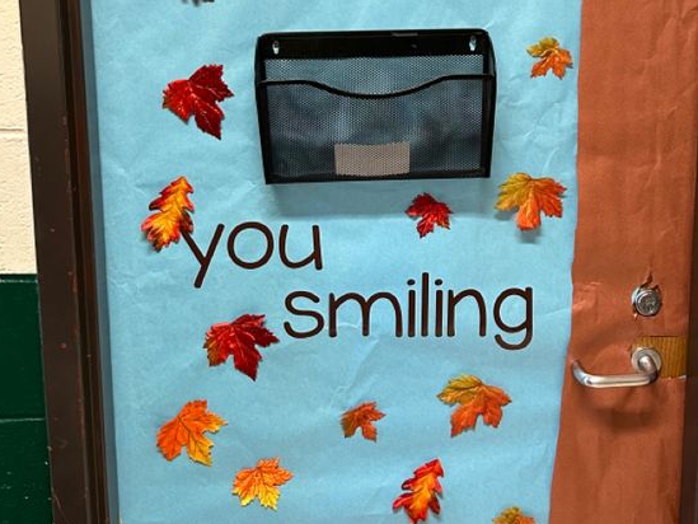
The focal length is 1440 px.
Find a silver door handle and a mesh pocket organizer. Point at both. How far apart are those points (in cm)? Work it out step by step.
Silver door handle: at (638, 377), depth: about 212.3 cm
Mesh pocket organizer: at (374, 104), depth: about 200.7 cm
Difference in the image plane: about 55.6 cm
Depth difference = 212.3 - 200.7 = 11.6 cm
Total distance = sqrt(difference in the image plane^2 + depth difference^2) = sqrt(55.6^2 + 11.6^2) = 56.8 cm
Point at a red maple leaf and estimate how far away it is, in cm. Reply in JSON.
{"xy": [198, 98], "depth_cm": 204.0}
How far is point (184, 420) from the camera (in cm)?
211.1
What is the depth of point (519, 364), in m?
2.13
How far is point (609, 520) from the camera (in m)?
2.19
